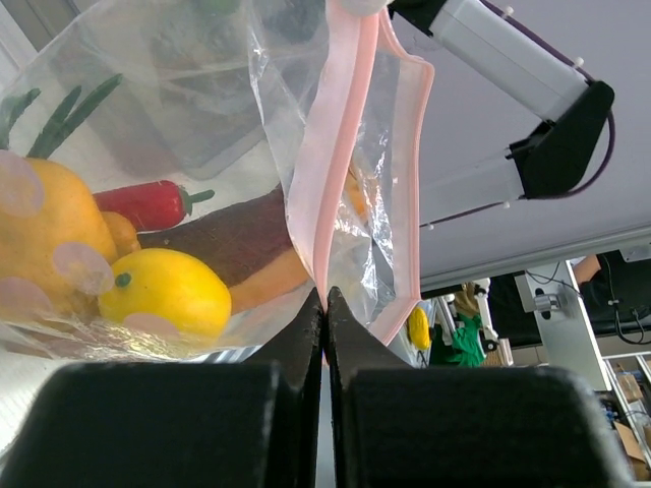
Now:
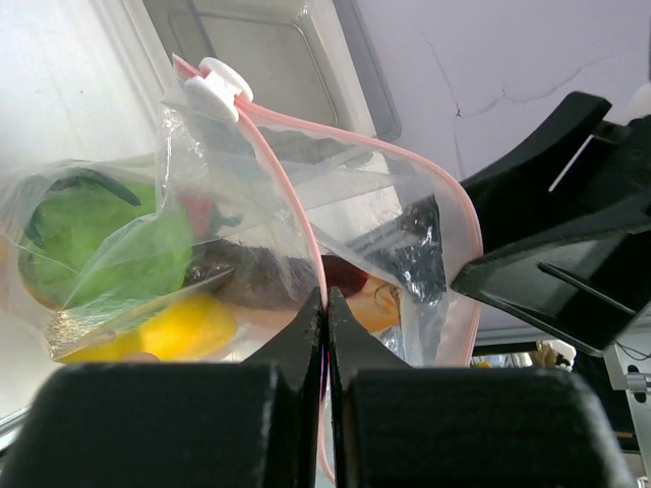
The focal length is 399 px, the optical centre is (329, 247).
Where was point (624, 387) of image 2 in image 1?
[533, 309]
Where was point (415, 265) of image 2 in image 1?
moved
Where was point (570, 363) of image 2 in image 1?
[486, 291]
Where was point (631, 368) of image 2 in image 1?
[538, 291]
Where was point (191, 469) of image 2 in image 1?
on the gripper
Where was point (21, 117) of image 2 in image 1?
out of view
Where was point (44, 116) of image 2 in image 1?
out of view
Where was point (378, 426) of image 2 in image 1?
on the gripper
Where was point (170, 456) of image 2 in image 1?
on the gripper
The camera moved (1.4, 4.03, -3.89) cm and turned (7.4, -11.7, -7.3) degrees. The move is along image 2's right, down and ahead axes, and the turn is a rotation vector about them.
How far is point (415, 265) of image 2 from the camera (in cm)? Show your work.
Same point in image 1: it moved, so can't triangulate
Estimated depth ≈ 18.8 cm
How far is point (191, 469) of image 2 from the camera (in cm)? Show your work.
Same point in image 1: it moves with the camera, so can't triangulate
Estimated depth ≈ 2.9 cm
